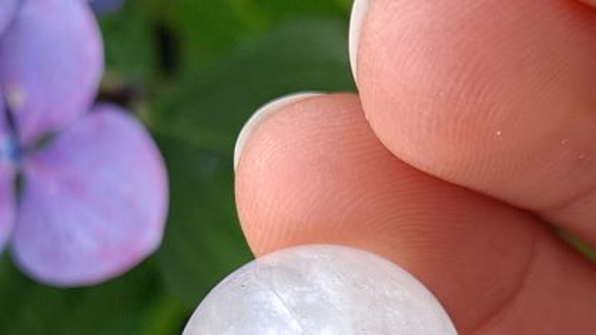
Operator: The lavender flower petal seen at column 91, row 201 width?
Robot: 17 millimeters
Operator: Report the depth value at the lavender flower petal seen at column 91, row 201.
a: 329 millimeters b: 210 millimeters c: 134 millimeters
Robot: b: 210 millimeters
